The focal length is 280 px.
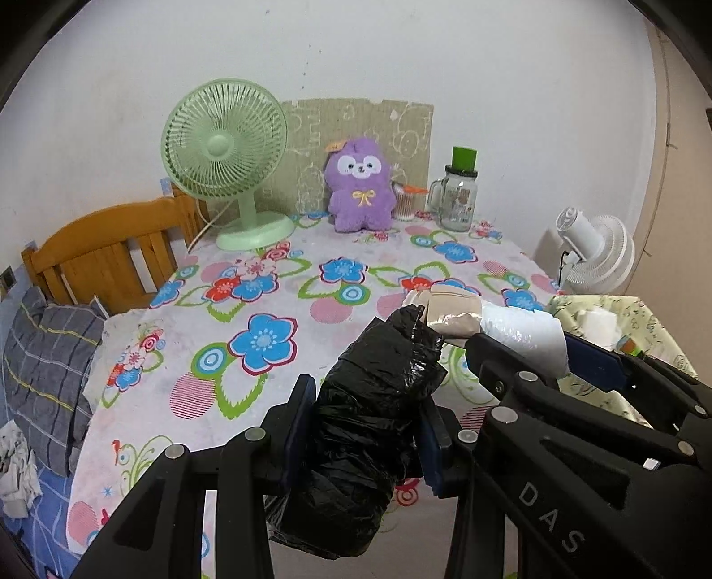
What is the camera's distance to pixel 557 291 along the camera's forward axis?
39.8 cm

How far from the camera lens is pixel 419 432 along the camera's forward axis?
0.083m

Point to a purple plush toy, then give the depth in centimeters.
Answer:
(361, 186), 52.9 centimeters

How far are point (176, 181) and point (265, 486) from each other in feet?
1.630

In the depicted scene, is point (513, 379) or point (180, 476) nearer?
point (180, 476)

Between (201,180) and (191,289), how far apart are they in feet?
0.595

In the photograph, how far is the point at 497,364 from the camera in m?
0.097

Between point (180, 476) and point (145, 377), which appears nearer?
point (180, 476)

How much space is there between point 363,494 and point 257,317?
0.973 ft

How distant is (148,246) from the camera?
23.80 inches

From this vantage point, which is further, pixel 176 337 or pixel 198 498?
pixel 176 337

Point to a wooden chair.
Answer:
(110, 249)

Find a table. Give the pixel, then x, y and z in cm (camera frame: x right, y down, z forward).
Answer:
(284, 312), at (-9.2, 2.9, 34.6)

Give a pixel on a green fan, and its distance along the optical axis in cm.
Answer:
(224,146), 34.9 cm

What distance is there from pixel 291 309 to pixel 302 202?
15.30 inches

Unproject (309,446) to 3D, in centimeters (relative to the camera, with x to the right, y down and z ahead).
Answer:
(-1.6, 5.4, 8.4)

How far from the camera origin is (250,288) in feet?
1.297

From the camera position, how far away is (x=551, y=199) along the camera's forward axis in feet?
2.277

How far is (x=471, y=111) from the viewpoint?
0.549 metres

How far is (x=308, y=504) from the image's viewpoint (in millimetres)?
66

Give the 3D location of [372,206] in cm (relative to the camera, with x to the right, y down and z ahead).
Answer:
(3.2, -16.6, 53.7)

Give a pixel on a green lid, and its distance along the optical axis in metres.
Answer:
(464,159), 0.499 metres
